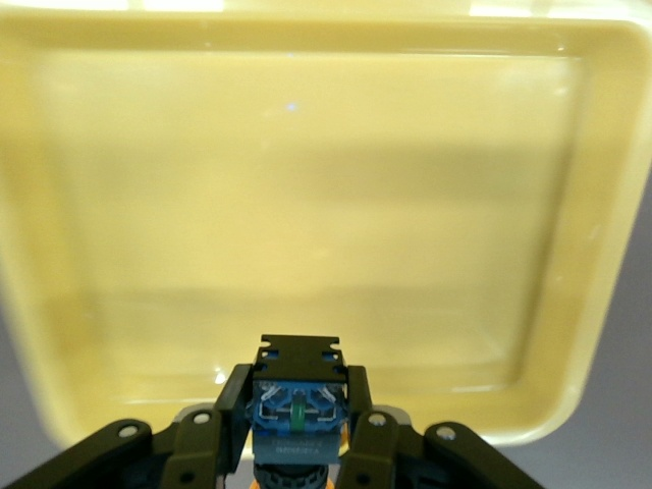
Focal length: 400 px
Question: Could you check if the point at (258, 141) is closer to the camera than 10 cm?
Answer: nope

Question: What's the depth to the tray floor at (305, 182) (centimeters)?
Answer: 21.9 cm

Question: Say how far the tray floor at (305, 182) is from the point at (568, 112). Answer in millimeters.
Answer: 149 mm

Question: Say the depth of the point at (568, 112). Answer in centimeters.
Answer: 21.3 cm

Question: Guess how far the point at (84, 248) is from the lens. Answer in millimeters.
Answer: 223 mm

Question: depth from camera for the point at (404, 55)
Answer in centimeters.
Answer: 19.8 cm

